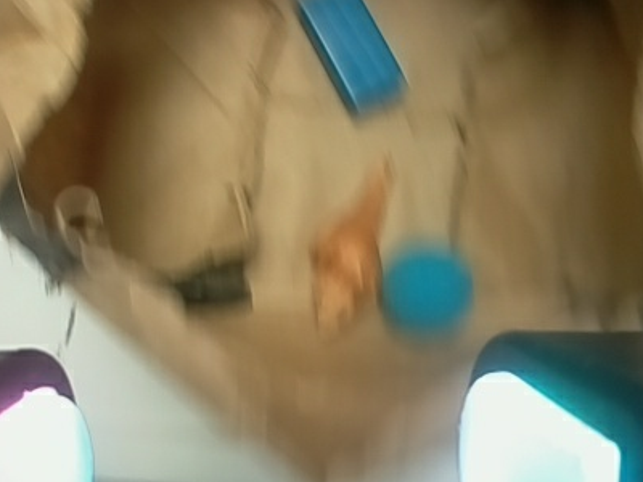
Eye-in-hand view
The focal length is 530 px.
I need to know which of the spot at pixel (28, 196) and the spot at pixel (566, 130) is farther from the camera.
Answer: the spot at pixel (566, 130)
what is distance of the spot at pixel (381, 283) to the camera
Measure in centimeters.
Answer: 24.6 cm
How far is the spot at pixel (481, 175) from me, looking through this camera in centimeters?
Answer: 26.9 cm
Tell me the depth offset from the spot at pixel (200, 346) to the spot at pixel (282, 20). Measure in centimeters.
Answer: 13.4 cm
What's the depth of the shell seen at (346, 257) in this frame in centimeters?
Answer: 24.0 cm
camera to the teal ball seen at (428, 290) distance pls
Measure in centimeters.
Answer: 23.6 cm
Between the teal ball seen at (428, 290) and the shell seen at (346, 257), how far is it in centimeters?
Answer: 3.7 cm
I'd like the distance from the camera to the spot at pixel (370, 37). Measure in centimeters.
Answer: 25.3 cm
